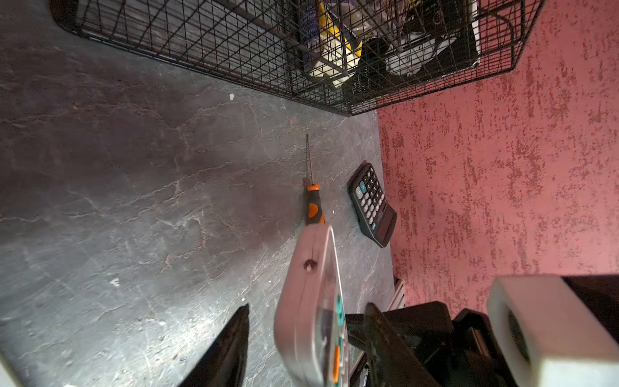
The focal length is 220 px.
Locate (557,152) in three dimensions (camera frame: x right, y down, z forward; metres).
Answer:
(0.506, -0.076, 0.439)

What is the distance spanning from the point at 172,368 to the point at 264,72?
0.965 feet

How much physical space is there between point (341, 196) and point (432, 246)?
0.369m

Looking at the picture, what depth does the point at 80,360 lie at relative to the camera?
0.447ft

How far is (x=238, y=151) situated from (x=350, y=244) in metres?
0.284

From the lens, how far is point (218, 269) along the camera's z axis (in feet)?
0.691

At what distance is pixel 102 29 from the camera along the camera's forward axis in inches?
5.97

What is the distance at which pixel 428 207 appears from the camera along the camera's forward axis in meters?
0.595

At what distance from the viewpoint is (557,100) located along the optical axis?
0.429m

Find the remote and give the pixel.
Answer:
[306, 302]

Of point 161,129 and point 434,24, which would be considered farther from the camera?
point 434,24

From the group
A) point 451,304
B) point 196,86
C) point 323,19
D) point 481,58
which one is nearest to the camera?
point 196,86

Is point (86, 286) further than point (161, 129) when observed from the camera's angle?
No

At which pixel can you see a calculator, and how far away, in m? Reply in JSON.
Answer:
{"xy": [371, 204], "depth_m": 0.463}

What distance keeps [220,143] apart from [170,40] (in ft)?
0.288

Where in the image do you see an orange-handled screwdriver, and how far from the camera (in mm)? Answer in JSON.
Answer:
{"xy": [313, 207], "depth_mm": 313}

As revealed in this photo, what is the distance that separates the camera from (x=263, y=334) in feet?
0.815

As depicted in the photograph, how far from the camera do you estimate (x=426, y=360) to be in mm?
160

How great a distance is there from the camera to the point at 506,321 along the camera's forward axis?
100mm

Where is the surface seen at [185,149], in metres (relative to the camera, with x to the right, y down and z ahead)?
(-0.108, -0.036, 0.194)
